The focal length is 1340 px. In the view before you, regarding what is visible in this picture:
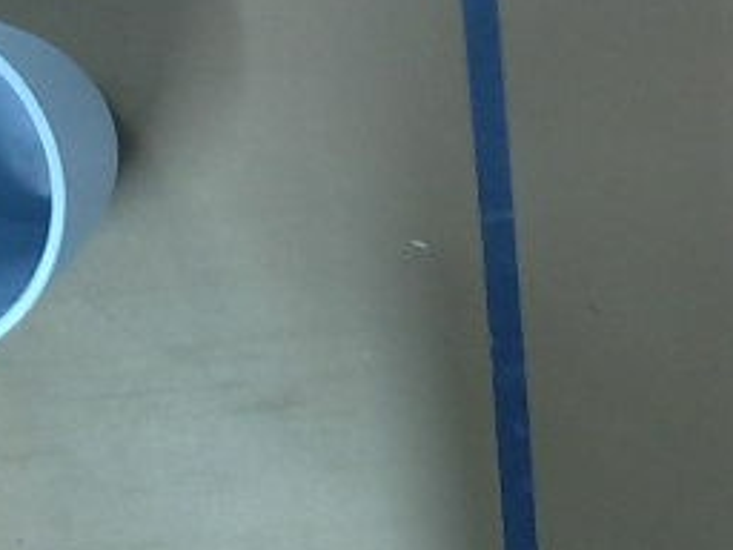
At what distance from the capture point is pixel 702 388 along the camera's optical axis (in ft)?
1.257

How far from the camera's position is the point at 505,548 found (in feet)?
1.298

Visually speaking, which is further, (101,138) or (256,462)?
(256,462)

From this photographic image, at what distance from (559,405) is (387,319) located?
56 mm

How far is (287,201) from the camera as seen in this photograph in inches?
14.88

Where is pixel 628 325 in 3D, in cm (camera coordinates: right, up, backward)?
(7.4, -1.4, -38.1)

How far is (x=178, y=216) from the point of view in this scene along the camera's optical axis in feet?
1.247

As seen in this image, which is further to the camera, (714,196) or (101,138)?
(714,196)

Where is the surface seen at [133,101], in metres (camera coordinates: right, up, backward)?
(-0.065, 0.048, -0.374)

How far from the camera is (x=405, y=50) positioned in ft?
1.207

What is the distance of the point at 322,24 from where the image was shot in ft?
1.205

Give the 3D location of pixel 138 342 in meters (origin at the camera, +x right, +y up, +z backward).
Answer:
(-0.066, -0.020, -0.388)

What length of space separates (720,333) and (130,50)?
0.183 meters

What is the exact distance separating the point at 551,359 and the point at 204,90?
124 millimetres

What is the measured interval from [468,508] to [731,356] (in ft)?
0.287

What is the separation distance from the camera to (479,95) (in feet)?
1.213

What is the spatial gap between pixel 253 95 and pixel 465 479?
127 mm

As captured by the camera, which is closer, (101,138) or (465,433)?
(101,138)

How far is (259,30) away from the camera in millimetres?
369

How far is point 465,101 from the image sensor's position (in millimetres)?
370

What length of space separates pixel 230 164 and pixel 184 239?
2.5cm
